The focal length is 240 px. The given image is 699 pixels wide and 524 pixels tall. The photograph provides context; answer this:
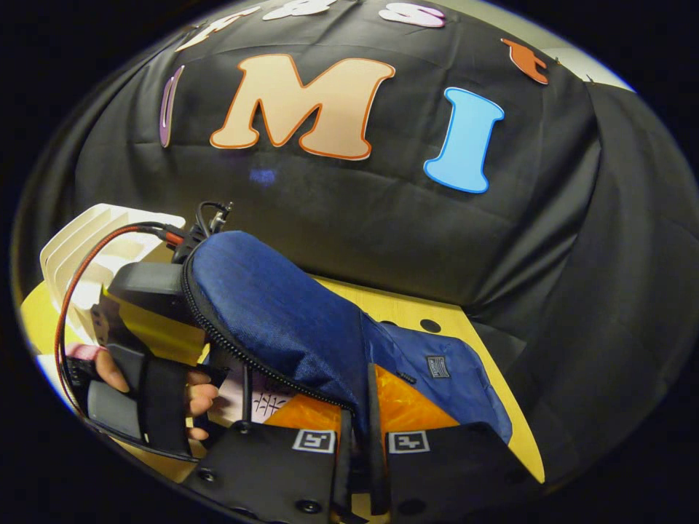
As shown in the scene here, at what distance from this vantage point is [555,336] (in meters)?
0.510

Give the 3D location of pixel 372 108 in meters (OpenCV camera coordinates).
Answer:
(0.042, -0.376, 0.398)

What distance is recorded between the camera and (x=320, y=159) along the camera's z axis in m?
0.460

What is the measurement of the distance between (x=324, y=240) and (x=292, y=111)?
1.169 feet

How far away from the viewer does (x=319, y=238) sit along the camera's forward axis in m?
0.548

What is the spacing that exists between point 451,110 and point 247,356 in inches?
23.35

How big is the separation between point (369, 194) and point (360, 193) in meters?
0.019

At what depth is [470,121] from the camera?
38.7 cm

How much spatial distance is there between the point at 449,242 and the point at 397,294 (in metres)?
0.206

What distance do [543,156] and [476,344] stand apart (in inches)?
23.03

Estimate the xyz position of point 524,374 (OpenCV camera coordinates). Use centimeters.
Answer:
(64.9, 47.8, 58.7)

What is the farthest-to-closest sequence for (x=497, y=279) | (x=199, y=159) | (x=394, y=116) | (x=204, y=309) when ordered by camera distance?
(x=497, y=279)
(x=199, y=159)
(x=394, y=116)
(x=204, y=309)

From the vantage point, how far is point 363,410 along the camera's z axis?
84 mm

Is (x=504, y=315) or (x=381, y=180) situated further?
(x=504, y=315)

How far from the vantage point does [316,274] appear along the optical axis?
592 millimetres

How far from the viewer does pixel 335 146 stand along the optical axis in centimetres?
44.4

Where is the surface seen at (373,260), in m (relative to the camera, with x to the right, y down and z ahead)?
(0.059, -0.003, 0.564)

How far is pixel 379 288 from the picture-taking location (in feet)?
1.971

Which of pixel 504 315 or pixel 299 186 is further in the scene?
pixel 504 315

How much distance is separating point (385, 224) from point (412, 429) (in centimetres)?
48.9

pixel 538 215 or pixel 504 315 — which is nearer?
pixel 538 215

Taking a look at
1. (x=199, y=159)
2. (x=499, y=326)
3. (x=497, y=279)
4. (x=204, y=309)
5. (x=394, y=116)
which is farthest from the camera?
(x=499, y=326)

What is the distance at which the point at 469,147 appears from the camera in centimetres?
41.7
